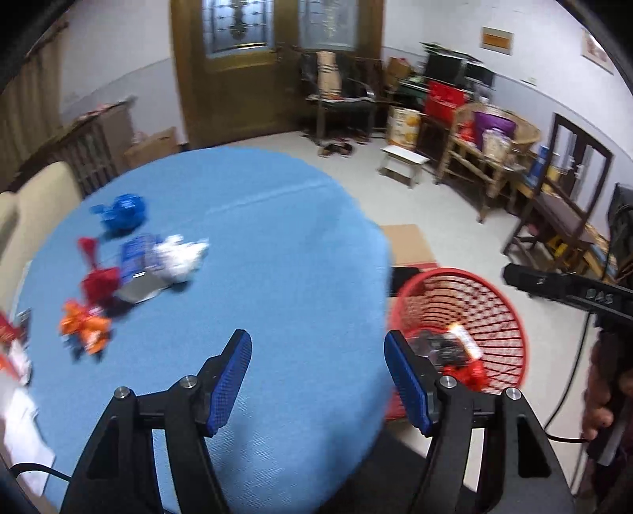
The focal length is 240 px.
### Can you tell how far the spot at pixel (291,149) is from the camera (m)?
2.048 m

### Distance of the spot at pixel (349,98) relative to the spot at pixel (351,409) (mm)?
2601 mm

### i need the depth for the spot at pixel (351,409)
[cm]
18.7 cm

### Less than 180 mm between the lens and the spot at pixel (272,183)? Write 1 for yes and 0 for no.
0

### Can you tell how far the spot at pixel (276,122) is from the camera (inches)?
90.8 in

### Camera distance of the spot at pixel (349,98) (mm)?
1973 mm

